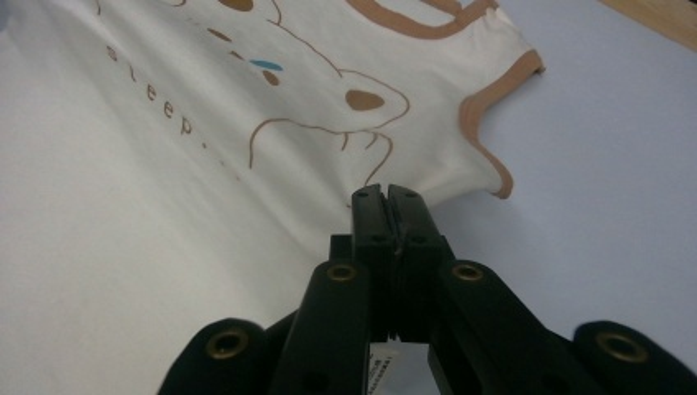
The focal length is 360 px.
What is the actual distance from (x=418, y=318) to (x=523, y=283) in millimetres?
109

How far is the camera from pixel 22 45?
21.8 cm

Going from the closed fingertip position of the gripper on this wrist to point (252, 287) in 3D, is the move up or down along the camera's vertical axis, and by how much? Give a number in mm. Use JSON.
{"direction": "down", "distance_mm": 31}

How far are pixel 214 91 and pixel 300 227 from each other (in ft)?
0.236

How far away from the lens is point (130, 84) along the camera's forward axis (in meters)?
0.194

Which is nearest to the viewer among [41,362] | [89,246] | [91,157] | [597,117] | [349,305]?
[349,305]

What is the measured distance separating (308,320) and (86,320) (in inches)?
5.48

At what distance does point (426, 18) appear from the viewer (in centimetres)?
24.0

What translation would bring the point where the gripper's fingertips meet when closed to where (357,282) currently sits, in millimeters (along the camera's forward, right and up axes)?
(-42, -7, -8)

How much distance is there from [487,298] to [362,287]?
0.075 feet

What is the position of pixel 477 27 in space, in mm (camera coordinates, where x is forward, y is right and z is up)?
(238, 87, 114)

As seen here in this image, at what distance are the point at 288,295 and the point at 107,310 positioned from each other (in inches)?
3.02

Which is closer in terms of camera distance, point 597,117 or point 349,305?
point 349,305

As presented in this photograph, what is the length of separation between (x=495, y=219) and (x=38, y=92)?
0.261 metres

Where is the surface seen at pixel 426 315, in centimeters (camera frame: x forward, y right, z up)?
(7.8, 1.7, -2.5)

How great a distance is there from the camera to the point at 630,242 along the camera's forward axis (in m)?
0.175

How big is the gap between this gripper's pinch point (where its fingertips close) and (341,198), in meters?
0.014

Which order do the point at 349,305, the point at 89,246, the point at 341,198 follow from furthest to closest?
the point at 89,246 > the point at 341,198 > the point at 349,305

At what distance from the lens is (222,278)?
0.158 meters

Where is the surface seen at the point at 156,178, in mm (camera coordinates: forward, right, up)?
(180, -96, 10)

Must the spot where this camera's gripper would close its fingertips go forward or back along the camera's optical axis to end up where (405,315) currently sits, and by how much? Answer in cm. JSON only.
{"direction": "back", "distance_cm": 3.4}

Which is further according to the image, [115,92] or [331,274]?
[115,92]

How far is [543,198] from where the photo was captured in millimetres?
184

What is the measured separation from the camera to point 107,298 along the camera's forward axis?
153mm

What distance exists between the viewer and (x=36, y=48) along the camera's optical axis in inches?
8.51

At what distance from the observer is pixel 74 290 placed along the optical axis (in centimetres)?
15.4

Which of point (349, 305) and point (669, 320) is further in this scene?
point (669, 320)
